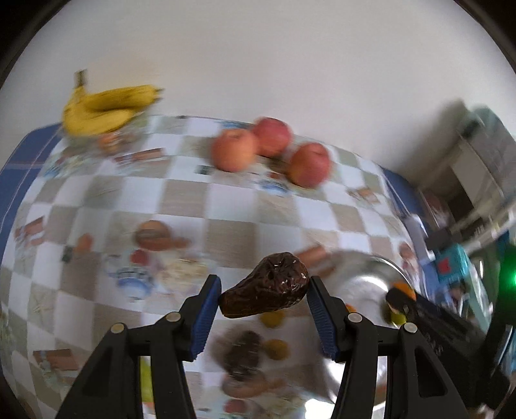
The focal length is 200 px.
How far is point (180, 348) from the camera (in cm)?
6.0
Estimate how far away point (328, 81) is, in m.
0.303
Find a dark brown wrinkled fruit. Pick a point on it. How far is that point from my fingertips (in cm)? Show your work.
Where the fingertips would meet: at (261, 278), depth ≈ 13.1 cm
Dark brown wrinkled fruit: at (276, 284), depth ≈ 10.5 cm
Ahead = object depth - fingertip depth = 10.5 - 13.1 = -2.6 cm
Right of the fingertips ≈ 0.9 cm
Down from the fingertips ≈ -0.3 cm
Straight-line distance = sqrt(ahead^2 + right^2 + down^2) = sqrt((-2.6)^2 + 0.9^2 + (-0.3)^2) = 2.8 cm
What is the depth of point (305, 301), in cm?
23.3
